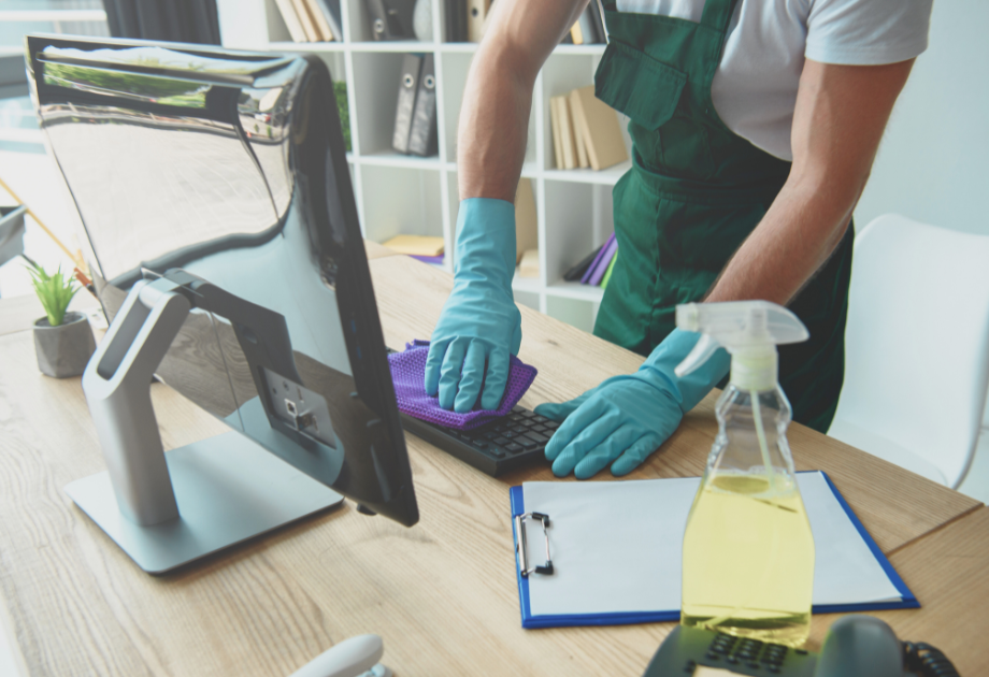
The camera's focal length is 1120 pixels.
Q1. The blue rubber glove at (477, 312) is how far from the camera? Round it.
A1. The camera is 136 cm from the blue rubber glove at (477, 312).

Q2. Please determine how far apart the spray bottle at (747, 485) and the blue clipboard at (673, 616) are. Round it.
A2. The distance is about 17 cm.

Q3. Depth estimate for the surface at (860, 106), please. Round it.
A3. That's 120 cm.

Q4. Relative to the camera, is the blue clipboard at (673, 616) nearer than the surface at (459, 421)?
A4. yes

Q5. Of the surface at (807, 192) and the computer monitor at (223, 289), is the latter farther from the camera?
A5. no

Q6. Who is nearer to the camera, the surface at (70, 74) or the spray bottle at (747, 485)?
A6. The spray bottle at (747, 485) is the nearer one.

